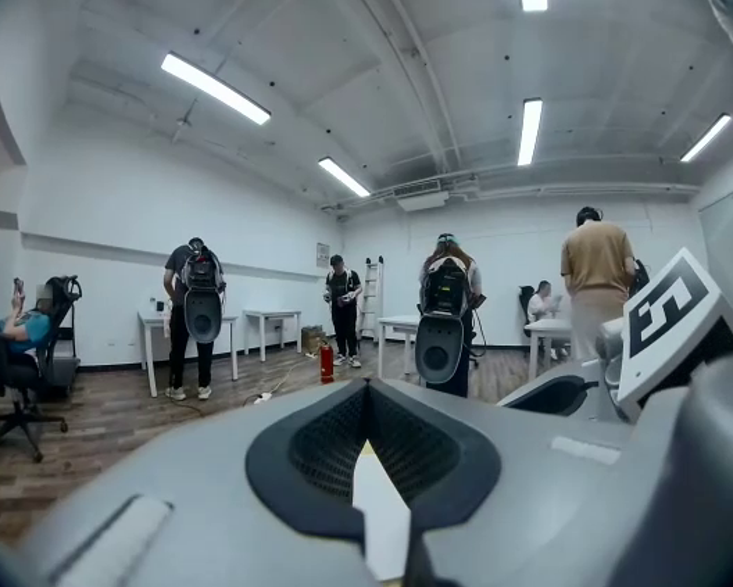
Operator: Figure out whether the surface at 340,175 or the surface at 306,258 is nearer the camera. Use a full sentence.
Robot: For the surface at 306,258 versus the surface at 340,175, closer to the camera is the surface at 340,175.
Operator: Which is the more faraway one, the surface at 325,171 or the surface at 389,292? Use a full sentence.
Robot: In terms of distance to the camera, between the surface at 325,171 and the surface at 389,292 the larger belongs to the surface at 389,292.
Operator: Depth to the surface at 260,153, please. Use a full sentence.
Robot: From the viewpoint of this photo, the surface at 260,153 is 7.1 metres away.
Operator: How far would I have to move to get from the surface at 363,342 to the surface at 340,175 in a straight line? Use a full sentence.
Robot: The distance from the surface at 363,342 to the surface at 340,175 is 8.4 metres.
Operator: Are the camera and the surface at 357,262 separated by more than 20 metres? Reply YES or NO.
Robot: NO
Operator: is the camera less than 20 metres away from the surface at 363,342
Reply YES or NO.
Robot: YES
